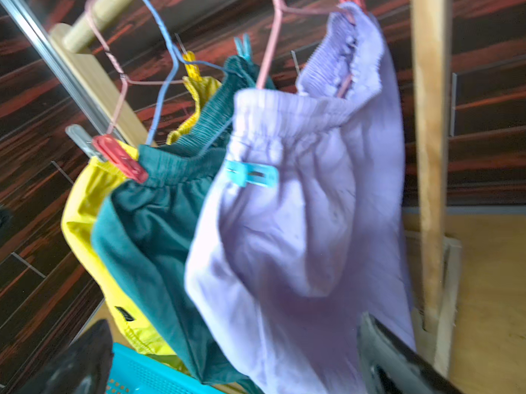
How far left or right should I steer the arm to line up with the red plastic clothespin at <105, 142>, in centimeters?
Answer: left by 12.0 cm
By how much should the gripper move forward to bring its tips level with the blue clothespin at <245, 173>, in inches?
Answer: approximately 3.6 in
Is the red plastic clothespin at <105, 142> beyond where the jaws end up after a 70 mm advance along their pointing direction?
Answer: yes
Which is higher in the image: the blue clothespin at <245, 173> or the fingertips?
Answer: the blue clothespin at <245, 173>
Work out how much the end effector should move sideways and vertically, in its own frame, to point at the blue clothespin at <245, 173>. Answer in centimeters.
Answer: right by 1.0 cm and up by 2.0 cm
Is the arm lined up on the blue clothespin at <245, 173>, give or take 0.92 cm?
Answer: no
